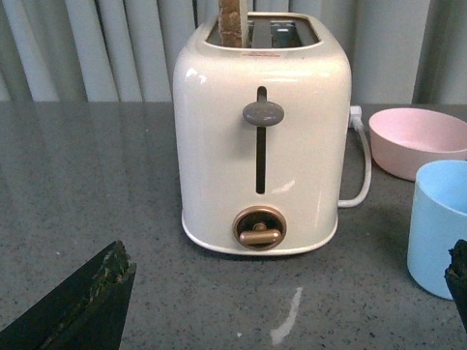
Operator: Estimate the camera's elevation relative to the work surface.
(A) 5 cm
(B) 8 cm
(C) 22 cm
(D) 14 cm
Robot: (C) 22 cm
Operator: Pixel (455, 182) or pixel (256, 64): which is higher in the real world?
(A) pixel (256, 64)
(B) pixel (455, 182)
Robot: (A) pixel (256, 64)
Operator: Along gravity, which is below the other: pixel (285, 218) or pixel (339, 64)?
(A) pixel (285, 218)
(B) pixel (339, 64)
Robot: (A) pixel (285, 218)
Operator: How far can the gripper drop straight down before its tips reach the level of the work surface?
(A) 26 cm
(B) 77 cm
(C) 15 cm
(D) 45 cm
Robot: (C) 15 cm
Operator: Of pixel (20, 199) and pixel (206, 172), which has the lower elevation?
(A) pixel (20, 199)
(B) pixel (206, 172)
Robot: (A) pixel (20, 199)
